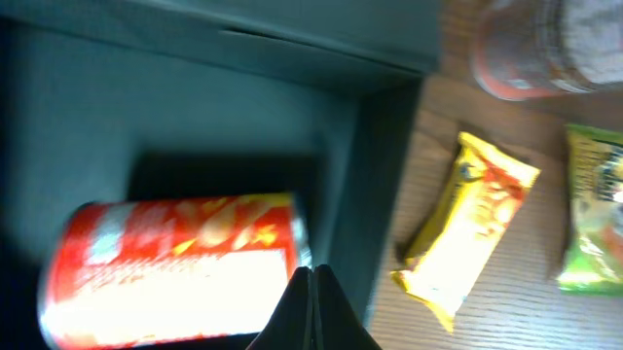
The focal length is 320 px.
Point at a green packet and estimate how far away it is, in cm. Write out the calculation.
Position in the image: (591, 276)
Opposite edges: (590, 127), (590, 294)
Apparent size = 294 − 127 = 167 px
True size ≈ 12.1 cm
Depth = focal length × true size / apparent size = 320 × 12.1 / 167 = 23.2 cm
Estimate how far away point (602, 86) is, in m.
0.15
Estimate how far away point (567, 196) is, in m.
0.23
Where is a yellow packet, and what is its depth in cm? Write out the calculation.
Position in the image: (492, 179)
Opposite edges: (421, 302), (500, 152)
Apparent size = √((500 − 421)² + (302 − 152)²) = 170 px
True size ≈ 10.9 cm
Depth = focal length × true size / apparent size = 320 × 10.9 / 170 = 20.5 cm
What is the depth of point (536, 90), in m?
0.18
